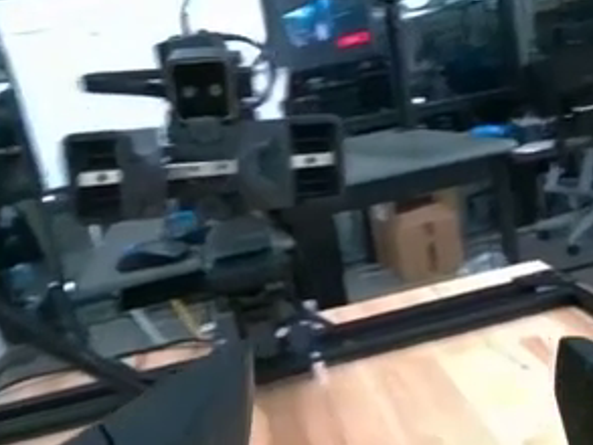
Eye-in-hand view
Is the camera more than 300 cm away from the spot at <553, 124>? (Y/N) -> N
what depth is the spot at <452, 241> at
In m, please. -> Approximately 3.408 m.
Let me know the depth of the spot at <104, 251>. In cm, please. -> I'd estimate 121.0 cm.
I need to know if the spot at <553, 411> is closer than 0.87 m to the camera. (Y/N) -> Y
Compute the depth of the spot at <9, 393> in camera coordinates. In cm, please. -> The camera is 80.1 cm from the spot at <9, 393>.
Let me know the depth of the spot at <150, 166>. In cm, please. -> Close to 45.9 cm.
